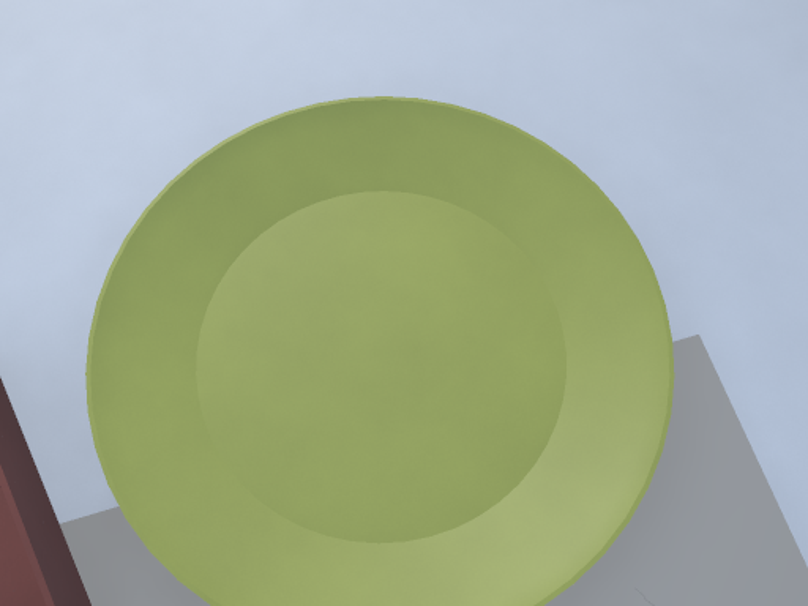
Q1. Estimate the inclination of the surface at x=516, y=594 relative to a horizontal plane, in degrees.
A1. 28

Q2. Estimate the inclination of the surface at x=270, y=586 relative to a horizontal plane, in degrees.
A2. 24

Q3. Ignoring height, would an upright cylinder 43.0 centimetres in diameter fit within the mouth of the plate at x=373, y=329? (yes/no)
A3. no

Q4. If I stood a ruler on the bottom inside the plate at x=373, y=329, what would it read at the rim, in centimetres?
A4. 1.5

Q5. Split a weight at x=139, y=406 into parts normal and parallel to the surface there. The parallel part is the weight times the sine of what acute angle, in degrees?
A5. 23

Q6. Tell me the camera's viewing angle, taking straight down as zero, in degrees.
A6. 22

